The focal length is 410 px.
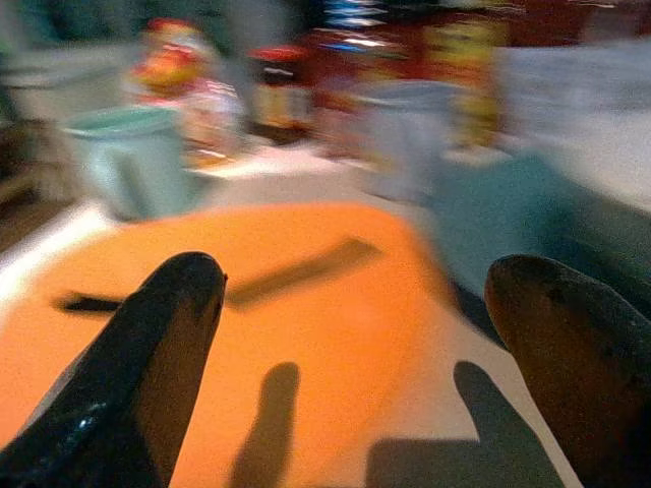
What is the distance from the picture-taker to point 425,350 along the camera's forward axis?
0.177 metres

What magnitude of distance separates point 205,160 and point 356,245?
246 millimetres

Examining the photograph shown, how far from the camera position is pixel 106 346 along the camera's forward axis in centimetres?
6.4

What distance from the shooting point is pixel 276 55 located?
440mm

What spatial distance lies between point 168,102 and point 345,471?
0.383 m

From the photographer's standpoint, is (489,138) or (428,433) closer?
(428,433)

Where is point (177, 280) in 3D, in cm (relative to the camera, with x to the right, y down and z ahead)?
(-2.9, 0.8, 8.2)

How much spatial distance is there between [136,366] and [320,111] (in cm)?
37.3

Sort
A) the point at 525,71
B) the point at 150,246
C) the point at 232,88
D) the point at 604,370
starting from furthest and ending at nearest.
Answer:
the point at 232,88, the point at 525,71, the point at 150,246, the point at 604,370

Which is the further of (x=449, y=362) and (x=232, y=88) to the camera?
(x=232, y=88)

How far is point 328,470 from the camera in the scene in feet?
0.449

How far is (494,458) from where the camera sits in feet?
0.450

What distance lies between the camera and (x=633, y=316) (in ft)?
0.227

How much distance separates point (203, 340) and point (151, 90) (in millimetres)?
391

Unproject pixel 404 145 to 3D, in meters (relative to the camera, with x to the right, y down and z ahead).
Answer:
(0.054, -0.063, 0.280)

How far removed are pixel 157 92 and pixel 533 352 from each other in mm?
421

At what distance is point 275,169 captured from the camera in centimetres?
41.1

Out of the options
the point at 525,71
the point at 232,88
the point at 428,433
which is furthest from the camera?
the point at 232,88

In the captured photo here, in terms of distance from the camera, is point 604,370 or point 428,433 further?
point 428,433

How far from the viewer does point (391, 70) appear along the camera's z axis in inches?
14.73

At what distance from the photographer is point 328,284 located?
0.224 meters

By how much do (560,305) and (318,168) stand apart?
345 millimetres

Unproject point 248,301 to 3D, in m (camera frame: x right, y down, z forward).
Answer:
(-0.040, 0.033, 0.217)
